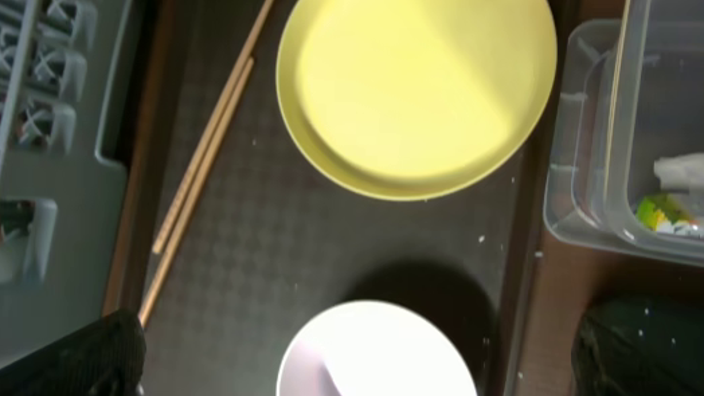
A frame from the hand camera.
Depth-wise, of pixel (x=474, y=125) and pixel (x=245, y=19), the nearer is pixel (x=474, y=125).
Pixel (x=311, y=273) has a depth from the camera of 317 mm.
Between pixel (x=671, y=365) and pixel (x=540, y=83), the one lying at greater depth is pixel (x=540, y=83).
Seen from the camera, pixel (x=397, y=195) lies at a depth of 293 mm.
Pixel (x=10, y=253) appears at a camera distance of 302 mm.
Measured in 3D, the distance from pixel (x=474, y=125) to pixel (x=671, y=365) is 233 mm.
